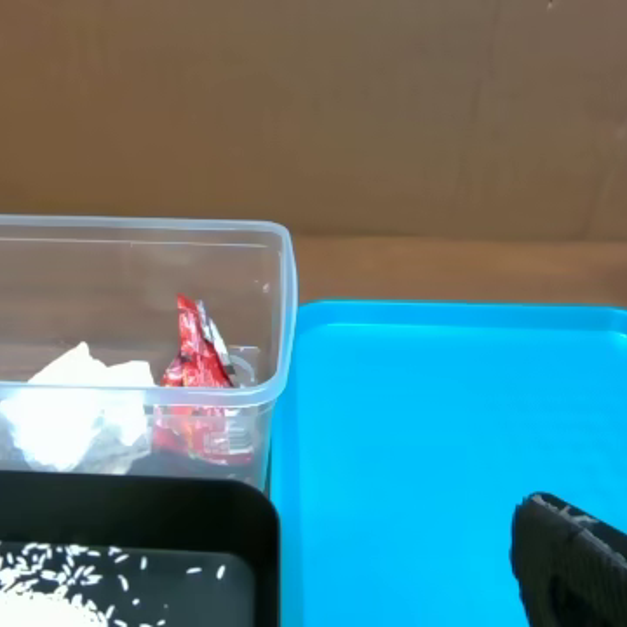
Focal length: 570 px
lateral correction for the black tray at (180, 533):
Left.
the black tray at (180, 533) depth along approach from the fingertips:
0.128 m.
